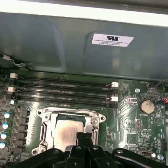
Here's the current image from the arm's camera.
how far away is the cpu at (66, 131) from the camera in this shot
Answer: 19 centimetres
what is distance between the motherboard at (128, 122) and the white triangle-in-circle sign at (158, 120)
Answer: 5 centimetres
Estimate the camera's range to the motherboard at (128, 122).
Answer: 21 centimetres
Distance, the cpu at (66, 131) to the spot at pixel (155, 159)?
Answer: 14 centimetres
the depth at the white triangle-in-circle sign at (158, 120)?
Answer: 21 centimetres
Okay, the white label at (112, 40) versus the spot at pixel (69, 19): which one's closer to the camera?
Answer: the spot at pixel (69, 19)
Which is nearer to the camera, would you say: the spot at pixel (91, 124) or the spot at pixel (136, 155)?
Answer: the spot at pixel (136, 155)
